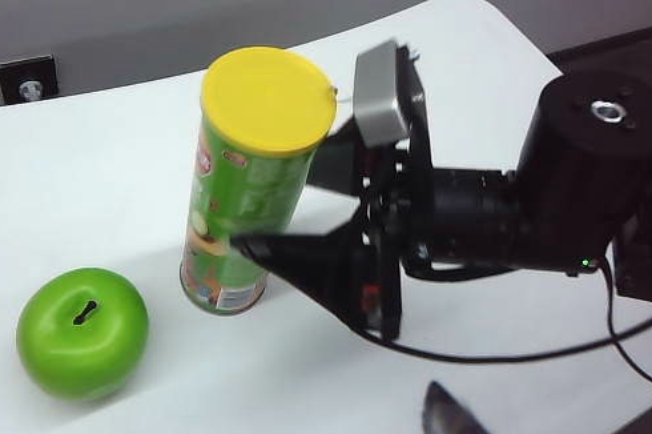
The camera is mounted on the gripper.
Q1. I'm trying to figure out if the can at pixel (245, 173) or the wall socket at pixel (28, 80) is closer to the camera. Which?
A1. can

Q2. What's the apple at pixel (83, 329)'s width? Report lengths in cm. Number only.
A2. 7.9

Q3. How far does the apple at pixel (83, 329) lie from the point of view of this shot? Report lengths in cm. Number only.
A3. 36.7

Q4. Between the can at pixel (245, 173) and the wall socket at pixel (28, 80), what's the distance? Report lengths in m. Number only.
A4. 0.802

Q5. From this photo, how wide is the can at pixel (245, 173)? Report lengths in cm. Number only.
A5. 6.1

